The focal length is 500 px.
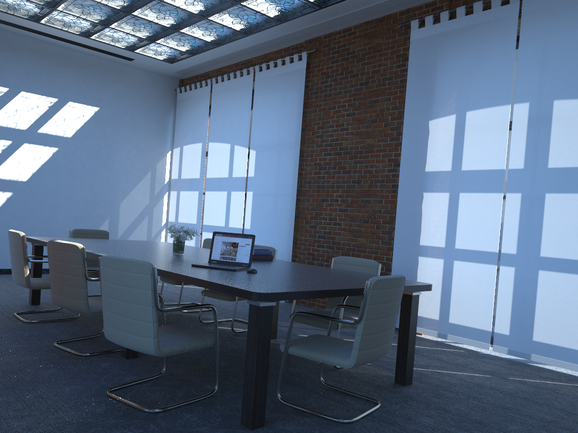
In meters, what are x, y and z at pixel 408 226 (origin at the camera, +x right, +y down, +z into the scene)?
(1.44, -0.12, 6.04)

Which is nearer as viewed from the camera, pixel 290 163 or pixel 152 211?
pixel 290 163

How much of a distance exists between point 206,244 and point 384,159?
2.62 metres

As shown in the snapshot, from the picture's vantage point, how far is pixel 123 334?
3.08 metres

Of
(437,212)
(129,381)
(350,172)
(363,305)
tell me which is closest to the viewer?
(363,305)

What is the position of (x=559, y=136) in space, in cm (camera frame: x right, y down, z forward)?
(261, -96, 482)

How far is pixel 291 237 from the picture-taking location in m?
7.54

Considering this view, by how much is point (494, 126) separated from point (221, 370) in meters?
3.76

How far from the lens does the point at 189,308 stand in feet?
10.2

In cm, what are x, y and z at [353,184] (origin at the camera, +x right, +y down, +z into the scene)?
(88, -71, 679)

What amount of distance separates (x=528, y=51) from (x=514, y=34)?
10.3 inches

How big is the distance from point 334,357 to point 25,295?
5.08 m

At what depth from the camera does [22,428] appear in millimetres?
2682

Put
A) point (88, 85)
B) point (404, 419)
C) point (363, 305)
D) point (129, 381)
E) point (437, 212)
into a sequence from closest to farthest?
point (363, 305) < point (404, 419) < point (129, 381) < point (437, 212) < point (88, 85)

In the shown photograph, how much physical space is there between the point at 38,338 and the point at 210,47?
18.4ft

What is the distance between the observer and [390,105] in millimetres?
6388

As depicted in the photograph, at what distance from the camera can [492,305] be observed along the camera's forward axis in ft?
17.2

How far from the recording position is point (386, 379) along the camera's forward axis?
4.05 meters

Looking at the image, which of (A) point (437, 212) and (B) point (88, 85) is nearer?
(A) point (437, 212)

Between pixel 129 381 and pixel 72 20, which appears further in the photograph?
pixel 72 20

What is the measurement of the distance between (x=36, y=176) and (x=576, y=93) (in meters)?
8.07

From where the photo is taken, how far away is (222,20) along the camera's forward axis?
712cm

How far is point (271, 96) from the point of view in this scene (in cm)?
801
